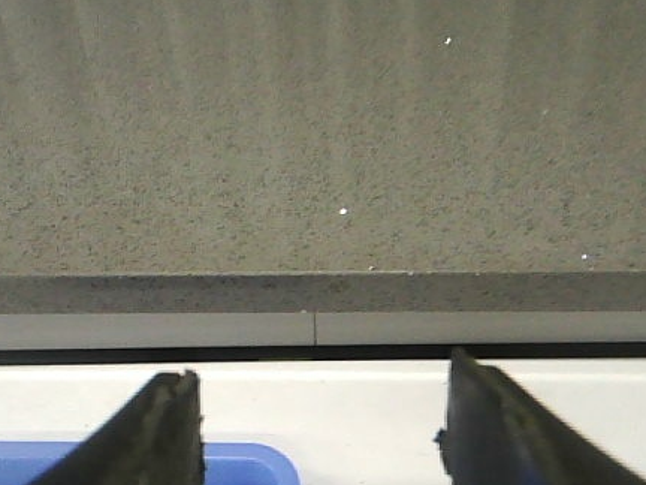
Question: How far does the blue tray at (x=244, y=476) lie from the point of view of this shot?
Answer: The depth is 0.498 meters.

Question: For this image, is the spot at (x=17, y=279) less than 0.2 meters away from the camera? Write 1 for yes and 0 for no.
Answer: 0

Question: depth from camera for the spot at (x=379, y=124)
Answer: Roughly 0.716 meters.

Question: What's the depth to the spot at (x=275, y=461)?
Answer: Its depth is about 0.493 meters.

